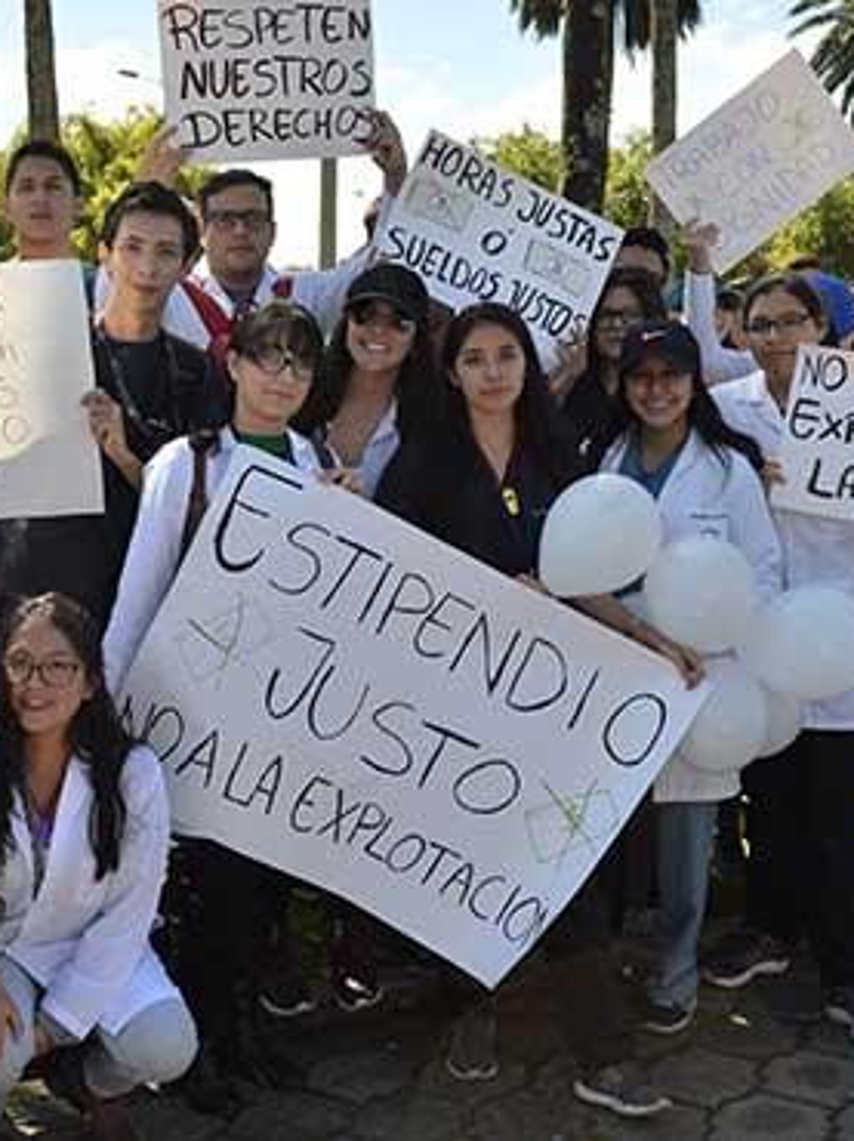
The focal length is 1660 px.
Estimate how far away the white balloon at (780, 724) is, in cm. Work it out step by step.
Opposite edges: (775, 692), (767, 758)
Real size ≈ 18.8 cm
Size in the image = √((775 − 767)² + (758 − 692)²) = 66 px
Distance from the camera = focal length × real size / size in the image = 1660 × 18.8 / 66 = 472.8 cm
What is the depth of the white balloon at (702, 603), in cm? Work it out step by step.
Opposite edges: (648, 572), (751, 624)
Real size ≈ 30.1 cm
Size in the image = √((751 − 648)² + (624 − 572)²) = 115 px
Distance from the camera = focal length × real size / size in the image = 1660 × 30.1 / 115 = 434.5 cm
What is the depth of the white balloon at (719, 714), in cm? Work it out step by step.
Opposite edges: (737, 661), (702, 771)
Real size ≈ 31.4 cm
Size in the image = √((737 − 702)² + (771 − 661)²) = 115 px
Distance from the camera = focal length × real size / size in the image = 1660 × 31.4 / 115 = 453.3 cm
